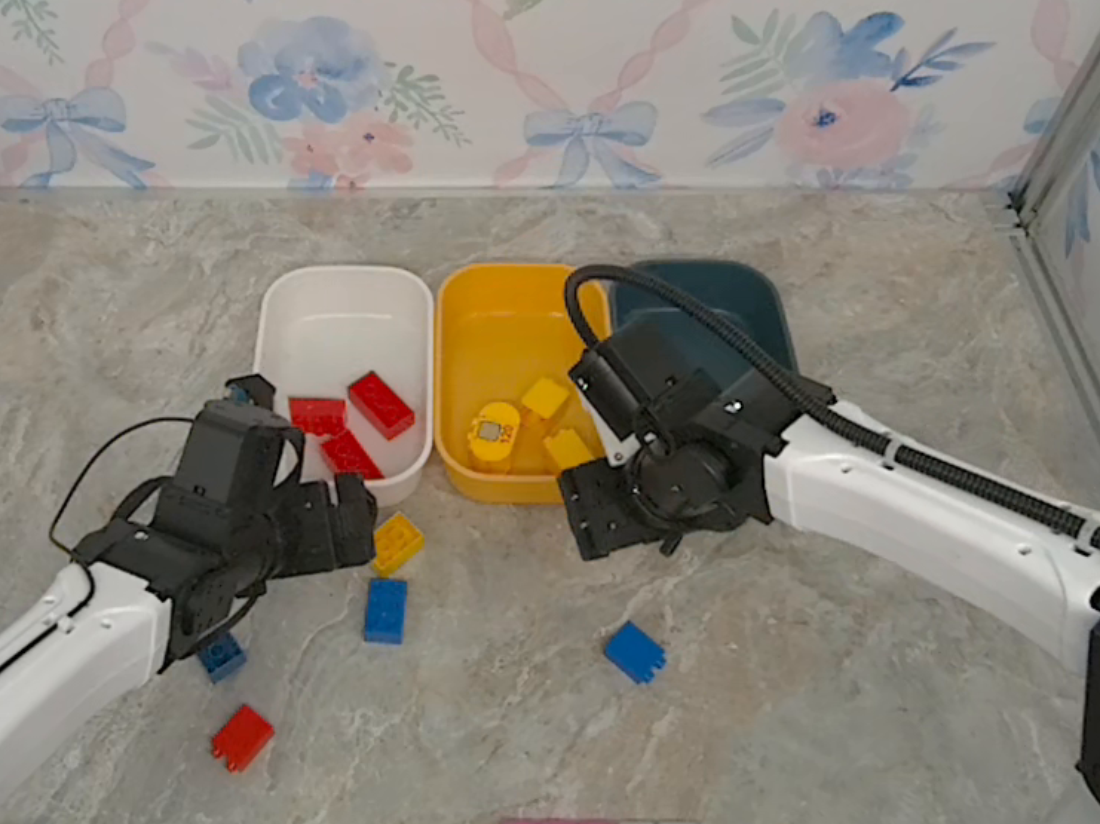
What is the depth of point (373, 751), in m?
0.859
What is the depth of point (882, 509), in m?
0.557
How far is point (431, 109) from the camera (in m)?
1.192
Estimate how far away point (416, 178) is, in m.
1.254
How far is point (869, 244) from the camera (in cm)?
120.0
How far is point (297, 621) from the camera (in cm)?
92.4
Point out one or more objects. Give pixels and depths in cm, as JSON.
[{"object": "red small brick", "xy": [244, 734], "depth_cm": 85.8}]
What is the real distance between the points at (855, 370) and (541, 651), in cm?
43.2
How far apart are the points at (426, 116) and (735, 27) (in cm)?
33.0
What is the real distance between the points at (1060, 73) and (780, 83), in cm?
28.4
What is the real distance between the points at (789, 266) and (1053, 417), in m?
0.286
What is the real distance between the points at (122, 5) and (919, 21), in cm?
78.9
